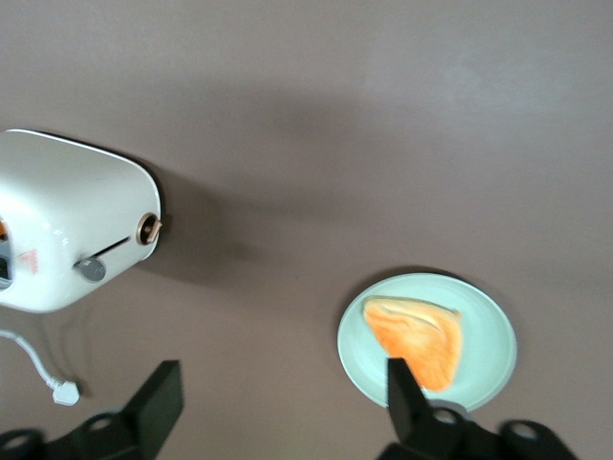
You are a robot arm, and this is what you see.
**Question:** Let me know whether the brassy round dial @ (148, 229) is farther from the camera than 300mm.
**Answer:** Yes

**Question:** Depth to the toaster button @ (94, 269), please.
**Answer:** Roughly 333mm

**Question:** Which one's nearer, pixel (279, 14) or pixel (283, 247)?
**Answer:** Pixel (279, 14)

**Question:** Of pixel (541, 88) and pixel (205, 403), which has the smaller depth?
**Answer:** Pixel (541, 88)

**Question:** What's the camera depth reading for pixel (264, 111)?
**Answer:** Roughly 398mm

**Question:** I need to know which of pixel (585, 62) and pixel (454, 427) is farther from the camera.
**Answer:** Pixel (585, 62)

**Question:** What's the spatial distance between the toaster button @ (94, 269) and the brassy round dial @ (148, 229)?
**Answer:** Roughly 100mm

